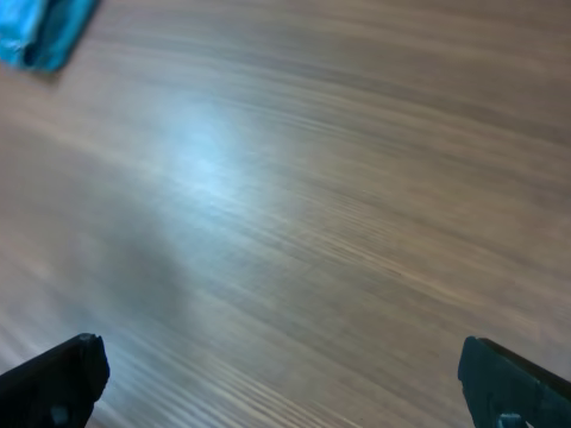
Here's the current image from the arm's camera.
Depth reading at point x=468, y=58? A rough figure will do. ~0.34 m
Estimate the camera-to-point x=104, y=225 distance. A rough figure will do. ~0.41 m
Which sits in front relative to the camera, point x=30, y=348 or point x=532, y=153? point x=532, y=153
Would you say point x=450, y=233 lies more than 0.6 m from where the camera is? nope
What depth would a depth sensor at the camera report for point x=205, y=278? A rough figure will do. ~0.37 m
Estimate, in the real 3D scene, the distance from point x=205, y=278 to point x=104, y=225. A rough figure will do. ~0.14 m
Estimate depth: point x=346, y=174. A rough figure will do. ~0.35 m
